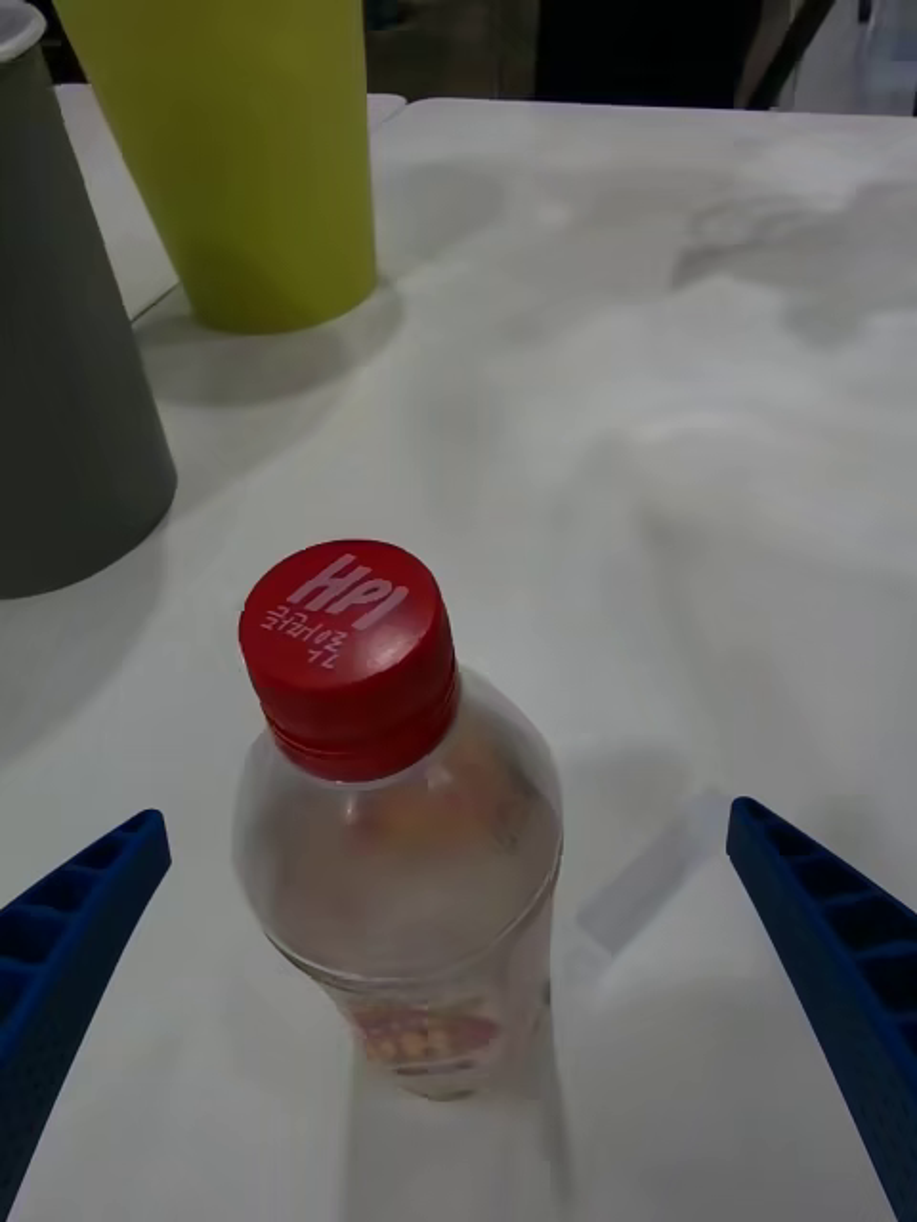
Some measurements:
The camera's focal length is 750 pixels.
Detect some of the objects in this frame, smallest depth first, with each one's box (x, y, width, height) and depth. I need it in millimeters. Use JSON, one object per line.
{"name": "plastic bottle", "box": [235, 540, 327, 558], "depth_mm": 124}
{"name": "gray cup", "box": [0, 0, 176, 598], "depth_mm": 379}
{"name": "yellow-green cup", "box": [57, 0, 319, 332], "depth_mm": 464}

